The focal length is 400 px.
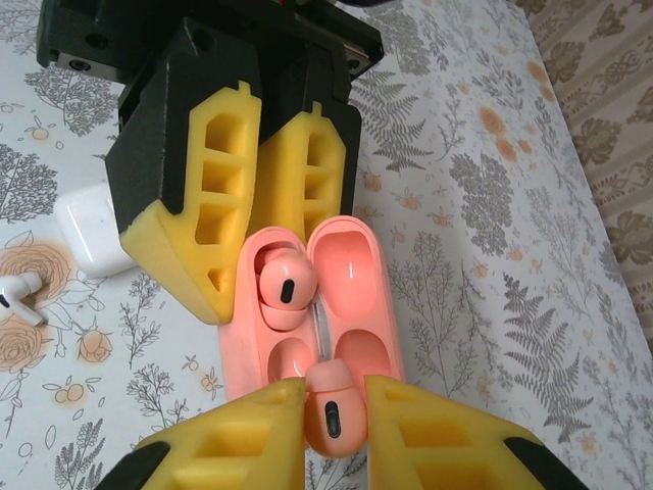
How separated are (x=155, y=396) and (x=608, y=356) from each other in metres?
0.437

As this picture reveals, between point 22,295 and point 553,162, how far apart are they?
22.22 inches

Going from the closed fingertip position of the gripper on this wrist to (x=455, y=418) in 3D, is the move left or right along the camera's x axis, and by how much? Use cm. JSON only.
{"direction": "right", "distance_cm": 2.1}

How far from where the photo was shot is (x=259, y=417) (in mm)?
72

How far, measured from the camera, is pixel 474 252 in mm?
392

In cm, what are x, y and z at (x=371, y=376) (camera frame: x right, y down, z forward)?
(1.0, 2.9, 8.9)

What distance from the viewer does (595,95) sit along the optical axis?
0.537 meters

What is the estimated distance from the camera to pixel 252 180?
109 mm

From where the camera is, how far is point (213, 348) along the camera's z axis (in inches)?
10.22

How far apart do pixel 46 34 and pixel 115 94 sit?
214 millimetres

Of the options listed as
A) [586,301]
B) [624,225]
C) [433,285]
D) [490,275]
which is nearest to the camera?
[433,285]

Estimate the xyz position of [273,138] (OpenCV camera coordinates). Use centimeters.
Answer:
(-1.8, -3.4, 12.6)

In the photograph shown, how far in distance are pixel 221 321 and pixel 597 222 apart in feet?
1.786

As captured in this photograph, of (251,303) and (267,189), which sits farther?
(267,189)

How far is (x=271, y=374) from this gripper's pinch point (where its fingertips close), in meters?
0.021

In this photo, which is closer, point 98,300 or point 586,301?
point 98,300

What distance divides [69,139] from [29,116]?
0.028 meters

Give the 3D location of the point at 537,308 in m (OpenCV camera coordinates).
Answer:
(0.209, 0.064, 0.398)

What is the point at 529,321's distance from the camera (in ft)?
1.268

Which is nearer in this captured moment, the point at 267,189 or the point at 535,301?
the point at 267,189

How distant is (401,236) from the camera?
36.1cm

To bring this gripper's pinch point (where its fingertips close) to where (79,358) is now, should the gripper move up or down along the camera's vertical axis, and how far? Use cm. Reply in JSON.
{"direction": "down", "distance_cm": 3.0}

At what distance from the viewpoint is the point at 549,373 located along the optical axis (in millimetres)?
372

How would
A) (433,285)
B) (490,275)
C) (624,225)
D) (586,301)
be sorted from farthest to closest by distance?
(624,225) → (586,301) → (490,275) → (433,285)

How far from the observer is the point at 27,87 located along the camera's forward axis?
274 mm

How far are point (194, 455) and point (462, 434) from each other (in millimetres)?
44

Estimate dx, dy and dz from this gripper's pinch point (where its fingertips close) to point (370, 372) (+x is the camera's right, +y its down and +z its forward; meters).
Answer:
(0.010, -0.002, 0.013)
